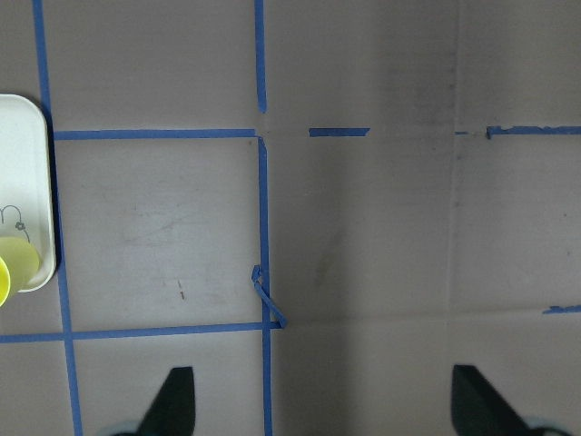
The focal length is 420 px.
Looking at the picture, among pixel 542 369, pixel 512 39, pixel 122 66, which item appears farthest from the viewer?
pixel 542 369

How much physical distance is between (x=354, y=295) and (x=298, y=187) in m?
0.157

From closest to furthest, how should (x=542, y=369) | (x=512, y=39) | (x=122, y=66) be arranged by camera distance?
1. (x=122, y=66)
2. (x=512, y=39)
3. (x=542, y=369)

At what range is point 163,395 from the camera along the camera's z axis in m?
0.123

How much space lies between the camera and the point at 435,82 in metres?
0.510

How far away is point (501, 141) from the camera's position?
20.84 inches

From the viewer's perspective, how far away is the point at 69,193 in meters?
0.486

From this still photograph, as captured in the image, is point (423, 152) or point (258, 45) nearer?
point (258, 45)

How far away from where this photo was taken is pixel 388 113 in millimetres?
509

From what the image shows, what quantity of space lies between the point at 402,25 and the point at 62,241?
0.475m

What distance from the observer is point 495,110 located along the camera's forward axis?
0.523 m

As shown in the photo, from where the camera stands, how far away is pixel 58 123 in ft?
1.554

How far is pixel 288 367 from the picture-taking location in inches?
21.41

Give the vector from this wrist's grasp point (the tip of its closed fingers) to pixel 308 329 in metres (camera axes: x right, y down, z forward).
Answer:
(0.006, 0.085, 0.379)

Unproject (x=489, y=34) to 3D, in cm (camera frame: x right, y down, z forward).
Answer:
(23.7, -22.2, 50.8)

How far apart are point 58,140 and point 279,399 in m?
0.415

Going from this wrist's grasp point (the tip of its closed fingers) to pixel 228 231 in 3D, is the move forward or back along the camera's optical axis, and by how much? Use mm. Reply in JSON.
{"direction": "forward", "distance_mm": 350}

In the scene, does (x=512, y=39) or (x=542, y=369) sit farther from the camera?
(x=542, y=369)

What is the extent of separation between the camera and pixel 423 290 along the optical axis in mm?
547

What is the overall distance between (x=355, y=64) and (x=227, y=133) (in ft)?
0.564

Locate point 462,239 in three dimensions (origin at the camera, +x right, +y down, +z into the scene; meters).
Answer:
(0.217, 0.028, 0.543)

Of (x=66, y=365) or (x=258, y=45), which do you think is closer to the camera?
(x=258, y=45)

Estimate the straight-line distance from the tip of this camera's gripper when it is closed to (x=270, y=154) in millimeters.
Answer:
369

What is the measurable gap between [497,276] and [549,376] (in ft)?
0.565

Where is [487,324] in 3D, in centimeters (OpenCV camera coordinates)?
(26.0, 14.4, 56.4)

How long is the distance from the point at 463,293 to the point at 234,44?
16.70 inches

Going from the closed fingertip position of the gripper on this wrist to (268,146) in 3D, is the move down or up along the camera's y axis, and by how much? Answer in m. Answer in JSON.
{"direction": "up", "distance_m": 0.143}
